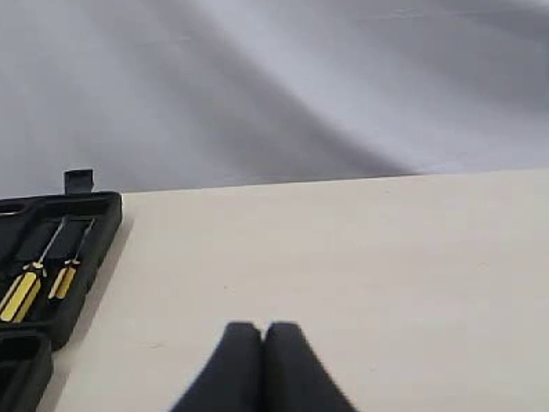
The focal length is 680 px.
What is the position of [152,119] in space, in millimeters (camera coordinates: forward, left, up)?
(931, 168, 119)

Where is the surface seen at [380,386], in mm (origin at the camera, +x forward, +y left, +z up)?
(409, -63, -107)

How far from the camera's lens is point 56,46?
901 mm

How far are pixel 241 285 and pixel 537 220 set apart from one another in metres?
0.25

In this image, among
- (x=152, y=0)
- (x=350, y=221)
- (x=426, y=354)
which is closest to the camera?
(x=426, y=354)

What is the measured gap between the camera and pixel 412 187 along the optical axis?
0.64 metres

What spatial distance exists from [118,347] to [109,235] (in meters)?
0.15

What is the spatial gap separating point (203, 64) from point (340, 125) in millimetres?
194

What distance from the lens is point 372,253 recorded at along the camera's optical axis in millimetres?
545

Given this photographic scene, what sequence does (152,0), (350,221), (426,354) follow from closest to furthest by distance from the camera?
(426,354)
(350,221)
(152,0)

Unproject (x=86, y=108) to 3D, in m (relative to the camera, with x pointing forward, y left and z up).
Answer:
(0.937, 0.262, 0.136)

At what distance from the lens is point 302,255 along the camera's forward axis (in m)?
0.55

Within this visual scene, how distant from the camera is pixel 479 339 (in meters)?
0.44

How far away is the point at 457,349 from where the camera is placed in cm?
43.3

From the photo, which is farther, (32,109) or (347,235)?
(32,109)

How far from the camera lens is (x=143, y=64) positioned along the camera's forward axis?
894 millimetres

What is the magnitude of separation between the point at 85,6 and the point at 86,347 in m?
0.55

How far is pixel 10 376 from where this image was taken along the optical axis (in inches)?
16.69

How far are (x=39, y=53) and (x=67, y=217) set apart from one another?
384 mm

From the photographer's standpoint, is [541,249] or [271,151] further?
[271,151]

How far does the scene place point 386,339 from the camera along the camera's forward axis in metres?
0.45

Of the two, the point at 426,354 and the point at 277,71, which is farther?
the point at 277,71

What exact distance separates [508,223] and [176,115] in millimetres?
500
